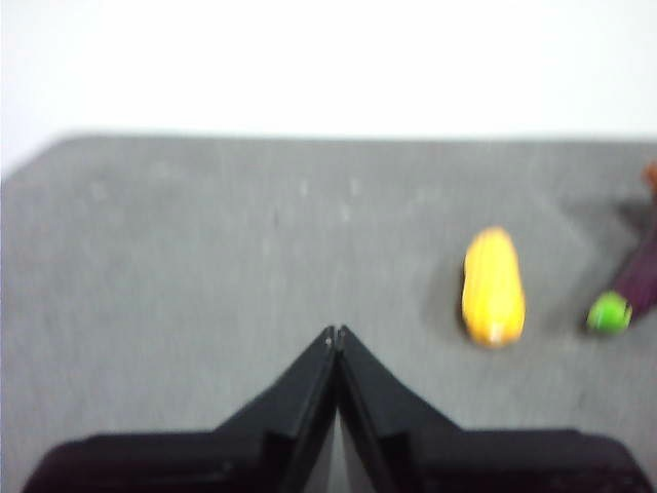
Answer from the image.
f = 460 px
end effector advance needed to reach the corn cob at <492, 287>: 8 inches
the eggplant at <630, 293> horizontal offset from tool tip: 9 inches right
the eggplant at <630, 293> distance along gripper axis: 8 inches
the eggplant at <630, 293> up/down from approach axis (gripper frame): 3 inches down
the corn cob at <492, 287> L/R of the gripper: right
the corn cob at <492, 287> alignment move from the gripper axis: 5 inches right / 3 inches down
